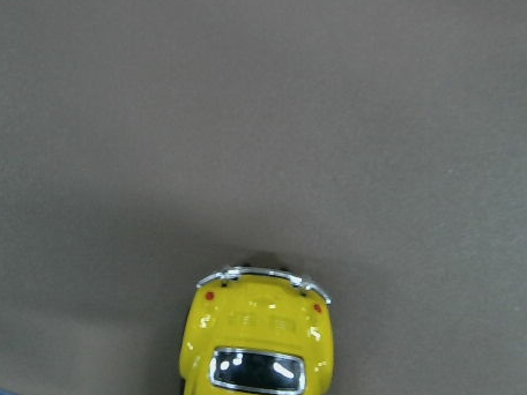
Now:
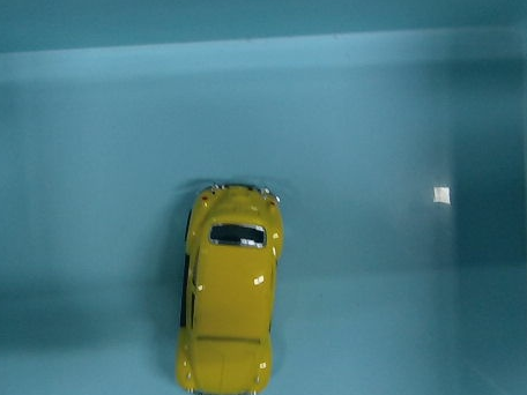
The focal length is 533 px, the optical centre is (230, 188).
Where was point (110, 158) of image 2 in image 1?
out of view
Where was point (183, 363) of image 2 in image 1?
out of view
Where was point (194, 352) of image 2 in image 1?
out of view
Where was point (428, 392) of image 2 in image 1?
out of view
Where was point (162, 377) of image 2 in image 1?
out of view
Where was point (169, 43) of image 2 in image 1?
out of view
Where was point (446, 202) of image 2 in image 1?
out of view
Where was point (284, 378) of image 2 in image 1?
out of view
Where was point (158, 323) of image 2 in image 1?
out of view
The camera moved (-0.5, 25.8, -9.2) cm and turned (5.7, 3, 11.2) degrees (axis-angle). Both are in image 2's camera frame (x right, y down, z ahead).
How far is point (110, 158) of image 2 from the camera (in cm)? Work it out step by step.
In image 1: out of view, so can't triangulate
Estimated depth ≈ 27.7 cm
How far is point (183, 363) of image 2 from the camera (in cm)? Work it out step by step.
In image 1: out of view, so can't triangulate
Estimated depth ≈ 25.9 cm
